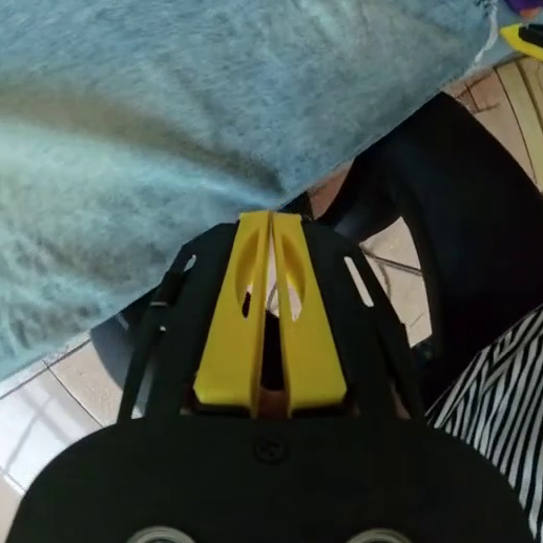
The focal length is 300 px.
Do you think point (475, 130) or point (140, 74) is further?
point (475, 130)

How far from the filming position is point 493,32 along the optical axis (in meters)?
0.372

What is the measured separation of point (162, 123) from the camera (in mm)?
248

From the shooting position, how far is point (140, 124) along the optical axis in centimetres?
24.3

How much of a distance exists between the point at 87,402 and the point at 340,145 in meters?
1.211

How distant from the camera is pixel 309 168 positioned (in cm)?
29.9

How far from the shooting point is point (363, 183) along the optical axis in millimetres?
502

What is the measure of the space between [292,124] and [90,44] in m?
0.236

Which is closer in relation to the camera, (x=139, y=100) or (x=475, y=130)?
(x=139, y=100)

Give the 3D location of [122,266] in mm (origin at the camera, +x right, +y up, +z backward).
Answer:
(-138, 2, -254)

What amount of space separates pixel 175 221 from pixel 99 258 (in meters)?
0.081

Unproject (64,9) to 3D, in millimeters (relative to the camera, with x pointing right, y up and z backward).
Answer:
(-229, 272, -186)

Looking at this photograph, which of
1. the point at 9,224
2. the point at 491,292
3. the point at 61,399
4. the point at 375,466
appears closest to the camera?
the point at 375,466

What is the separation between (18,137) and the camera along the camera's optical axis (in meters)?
0.214

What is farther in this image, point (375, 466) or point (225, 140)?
point (225, 140)

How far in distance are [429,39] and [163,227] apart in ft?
1.567

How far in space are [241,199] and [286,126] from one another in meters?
0.089

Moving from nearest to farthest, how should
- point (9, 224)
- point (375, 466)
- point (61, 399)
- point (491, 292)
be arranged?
point (375, 466) → point (9, 224) → point (491, 292) → point (61, 399)

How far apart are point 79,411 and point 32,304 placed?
40.52 inches

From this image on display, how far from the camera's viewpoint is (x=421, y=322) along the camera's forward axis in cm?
114.9

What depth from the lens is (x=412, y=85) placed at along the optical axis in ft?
1.051

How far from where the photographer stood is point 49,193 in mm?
226

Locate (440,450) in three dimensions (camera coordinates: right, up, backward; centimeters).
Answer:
(3.5, -3.9, -5.1)
